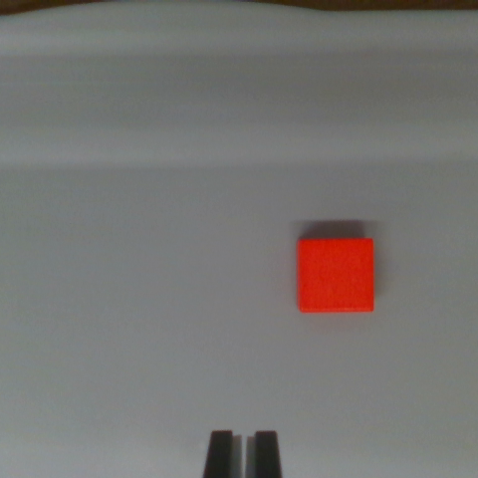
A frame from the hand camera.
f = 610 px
**Question:** What's the grasp width for the red block?
[a] 87 millimetres
[b] 46 millimetres
[c] 24 millimetres
[d] 13 millimetres
**Answer:** [b]

**Question:** From the camera, how far is the red block?
[a] 1368 millimetres
[b] 707 millimetres
[c] 365 millimetres
**Answer:** [c]

